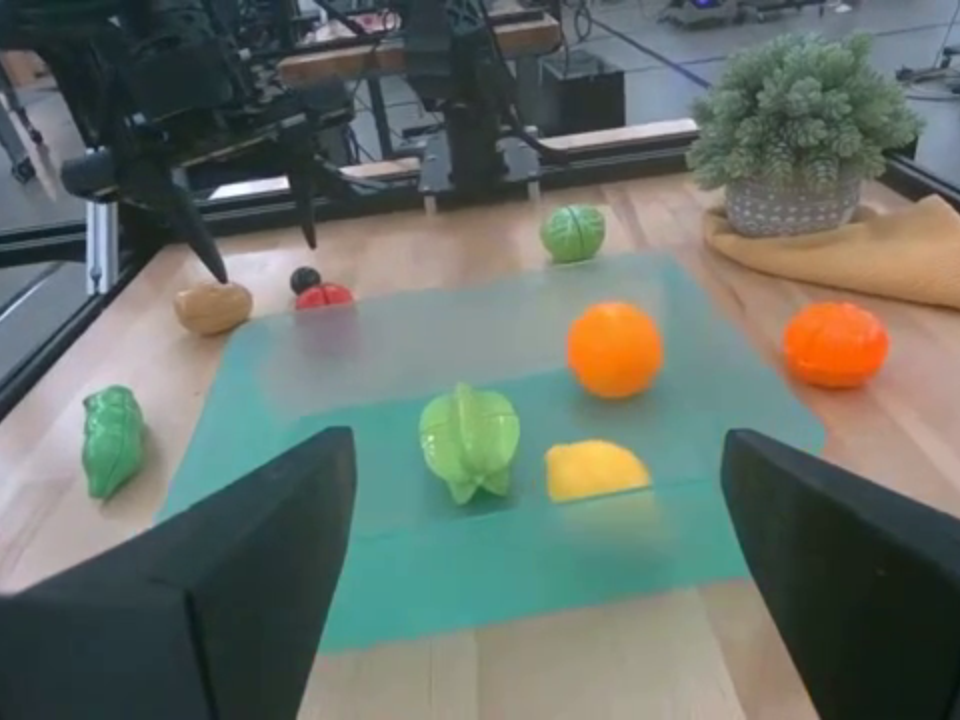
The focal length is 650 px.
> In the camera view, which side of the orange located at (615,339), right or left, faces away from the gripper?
Right
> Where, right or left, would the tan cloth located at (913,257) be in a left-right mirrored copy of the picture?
Left
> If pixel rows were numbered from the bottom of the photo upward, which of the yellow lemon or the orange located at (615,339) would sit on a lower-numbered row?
The yellow lemon
